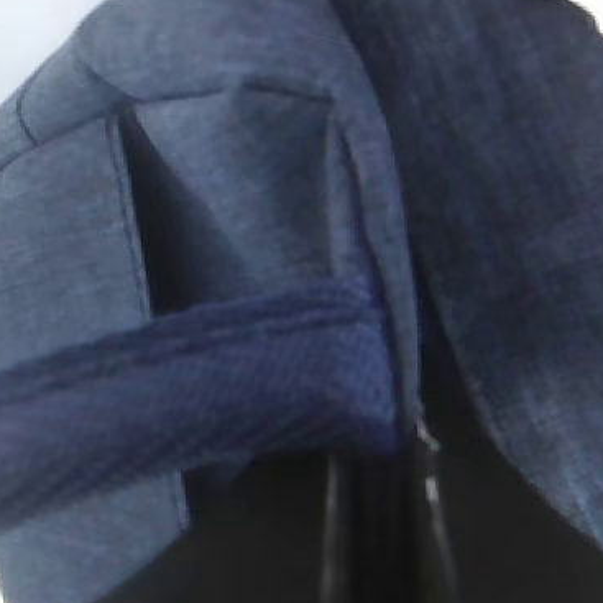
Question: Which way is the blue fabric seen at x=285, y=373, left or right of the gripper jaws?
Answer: Left

